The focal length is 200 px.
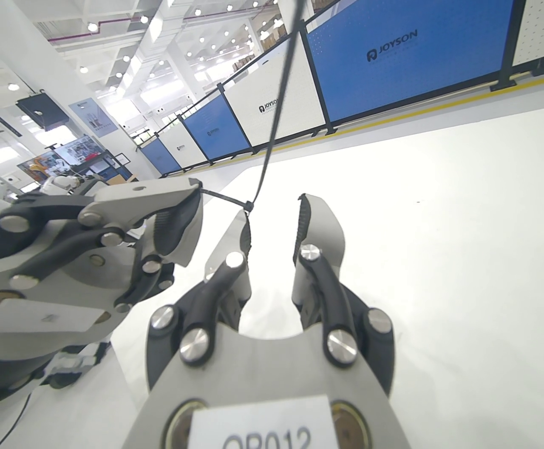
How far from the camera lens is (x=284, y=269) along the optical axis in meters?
0.273

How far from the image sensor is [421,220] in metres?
0.237

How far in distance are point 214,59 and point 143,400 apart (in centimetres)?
763.5

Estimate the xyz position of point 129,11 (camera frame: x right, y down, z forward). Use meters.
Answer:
(-3.534, -4.941, 4.554)

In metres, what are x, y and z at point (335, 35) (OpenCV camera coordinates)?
(0.556, -1.640, 1.737)

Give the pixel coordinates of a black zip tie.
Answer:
(249, 206)

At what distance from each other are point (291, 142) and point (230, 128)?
1055 millimetres

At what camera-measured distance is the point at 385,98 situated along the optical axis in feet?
6.203

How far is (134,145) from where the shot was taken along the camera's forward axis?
14.284 ft

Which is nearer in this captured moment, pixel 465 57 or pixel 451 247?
pixel 451 247

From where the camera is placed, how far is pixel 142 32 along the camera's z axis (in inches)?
197.43

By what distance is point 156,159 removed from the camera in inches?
175.82

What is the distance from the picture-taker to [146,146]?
430.9 centimetres

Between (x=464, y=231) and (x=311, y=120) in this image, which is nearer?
(x=464, y=231)

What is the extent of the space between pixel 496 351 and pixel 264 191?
42.5cm

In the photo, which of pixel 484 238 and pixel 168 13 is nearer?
pixel 484 238

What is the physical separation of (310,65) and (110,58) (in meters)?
6.236

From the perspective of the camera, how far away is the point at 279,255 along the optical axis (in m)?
0.299
